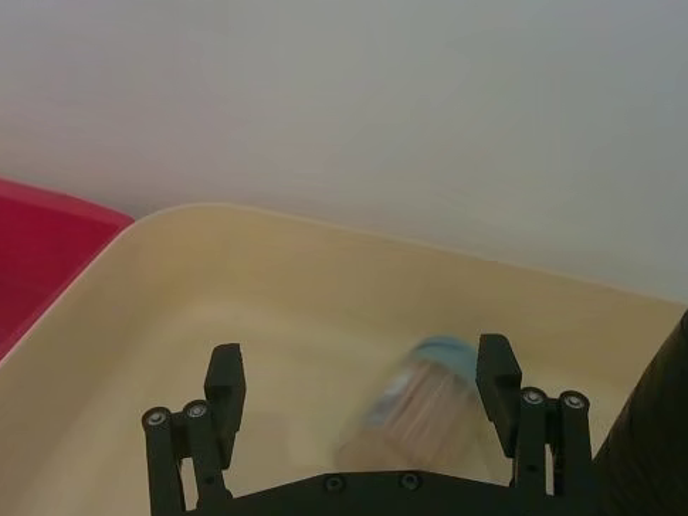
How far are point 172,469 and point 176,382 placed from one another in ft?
0.587

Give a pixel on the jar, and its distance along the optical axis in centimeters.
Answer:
[417, 416], 27.8 centimeters

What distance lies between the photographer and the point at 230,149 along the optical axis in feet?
1.252

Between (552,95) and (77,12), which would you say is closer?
(552,95)

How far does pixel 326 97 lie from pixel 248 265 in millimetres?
114

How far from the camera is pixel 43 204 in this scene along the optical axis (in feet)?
0.985

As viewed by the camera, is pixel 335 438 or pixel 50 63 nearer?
pixel 335 438

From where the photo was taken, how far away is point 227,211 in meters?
0.315

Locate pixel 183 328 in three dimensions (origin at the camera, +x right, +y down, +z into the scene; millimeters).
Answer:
(-96, 42, 335)

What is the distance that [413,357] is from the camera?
30.9 cm

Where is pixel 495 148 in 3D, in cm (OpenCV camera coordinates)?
(9.1, -6.6, 33.3)

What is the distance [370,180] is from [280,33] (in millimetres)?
109

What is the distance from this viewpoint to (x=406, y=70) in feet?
1.040

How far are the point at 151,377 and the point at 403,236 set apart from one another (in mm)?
187

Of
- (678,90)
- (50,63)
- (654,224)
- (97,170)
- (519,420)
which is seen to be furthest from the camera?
(97,170)

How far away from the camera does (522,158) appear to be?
332mm

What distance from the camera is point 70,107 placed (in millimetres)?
390

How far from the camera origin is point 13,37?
366 mm

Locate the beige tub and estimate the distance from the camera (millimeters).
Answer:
[240,267], 336 millimeters
